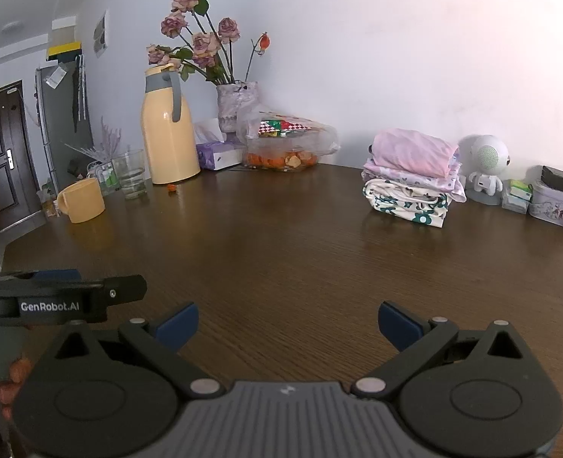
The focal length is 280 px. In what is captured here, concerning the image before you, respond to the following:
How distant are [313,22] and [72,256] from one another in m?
0.771

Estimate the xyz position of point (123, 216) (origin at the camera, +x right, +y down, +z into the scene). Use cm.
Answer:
(-32.7, -2.7, 51.9)

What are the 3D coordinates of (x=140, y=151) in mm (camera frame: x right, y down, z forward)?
(-346, -190, 617)

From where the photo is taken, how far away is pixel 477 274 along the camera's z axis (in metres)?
0.270

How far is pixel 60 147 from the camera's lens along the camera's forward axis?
2.179 metres

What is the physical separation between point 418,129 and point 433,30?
24.2cm

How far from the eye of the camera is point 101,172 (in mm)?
1651

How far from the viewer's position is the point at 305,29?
0.629 metres

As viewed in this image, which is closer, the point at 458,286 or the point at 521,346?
the point at 521,346

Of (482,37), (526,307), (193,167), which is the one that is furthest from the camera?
(193,167)

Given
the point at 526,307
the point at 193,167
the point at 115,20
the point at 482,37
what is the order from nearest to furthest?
the point at 526,307
the point at 482,37
the point at 193,167
the point at 115,20

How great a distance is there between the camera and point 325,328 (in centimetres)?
23.4

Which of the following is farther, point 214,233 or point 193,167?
point 193,167

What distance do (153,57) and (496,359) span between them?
1.024 meters

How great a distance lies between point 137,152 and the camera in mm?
612

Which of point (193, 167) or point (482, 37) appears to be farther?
point (193, 167)

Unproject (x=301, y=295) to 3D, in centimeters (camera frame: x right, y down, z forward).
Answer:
(2.0, 6.6, 27.7)

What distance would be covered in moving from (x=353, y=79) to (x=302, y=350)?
2.078 feet

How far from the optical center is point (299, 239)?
0.380 meters

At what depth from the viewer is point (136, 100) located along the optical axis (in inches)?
59.39

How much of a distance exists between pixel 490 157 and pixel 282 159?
0.477m

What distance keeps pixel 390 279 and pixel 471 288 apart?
0.308 feet

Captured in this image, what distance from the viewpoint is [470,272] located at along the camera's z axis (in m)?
0.275
